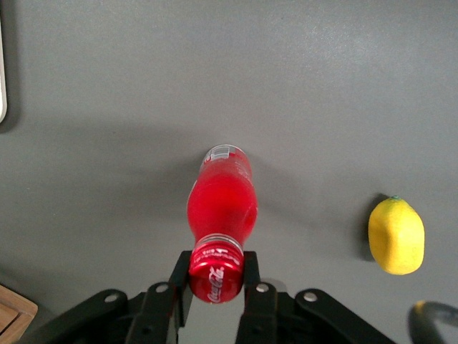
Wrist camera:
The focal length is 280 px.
If the photo were cut vertically halfway between the lemon and the bottle at 222,201, would the bottle at 222,201 be on the right or left piece? Return JSON.
Answer: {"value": "left"}
With x set to the bottle at 222,201's center column, would img[:, x:] contain the lemon's center? Return JSON.
Answer: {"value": "yes"}
Suppose someone stood far beyond both objects, looking straight back toward the camera. Which would be nearer to them, the bottle at 222,201 or the lemon? Return JSON.
Answer: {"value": "the lemon"}
Would the bottle at 222,201 need a longer hook than the lemon to pull it in to the camera? Return JSON.
Answer: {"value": "no"}
